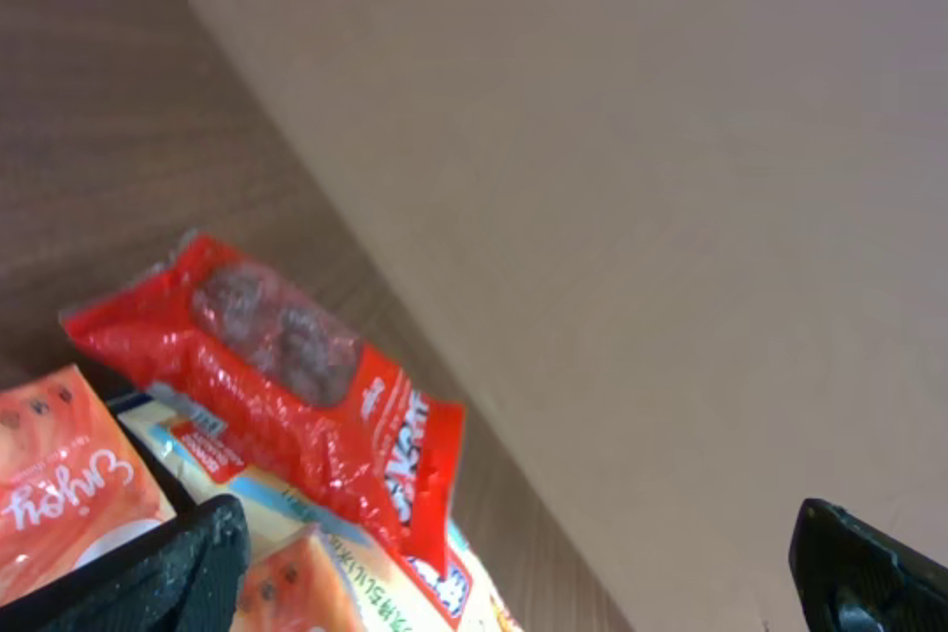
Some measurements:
[INFO] TCP lateral offset to the orange snack packet @ (62, 494): 12.2 centimeters left
[INFO] tool tip to the orange snack packet @ (62, 494) along axis: 4.5 centimeters
